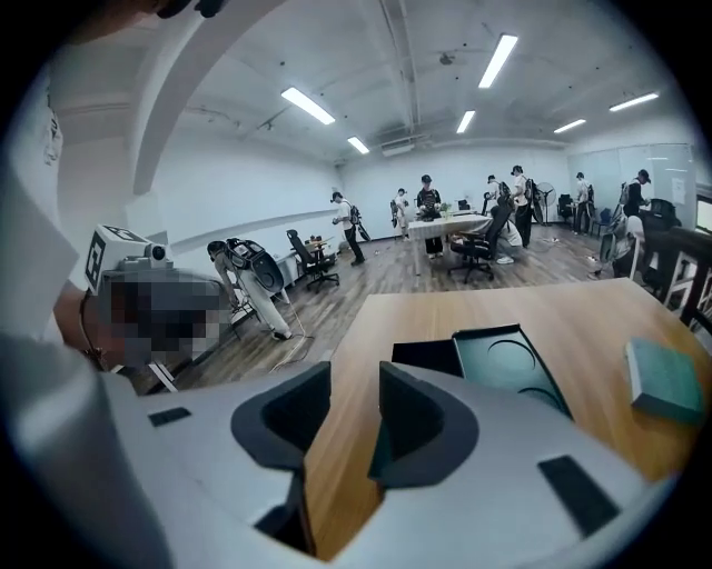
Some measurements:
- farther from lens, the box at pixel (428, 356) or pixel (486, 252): Pixel (486, 252)
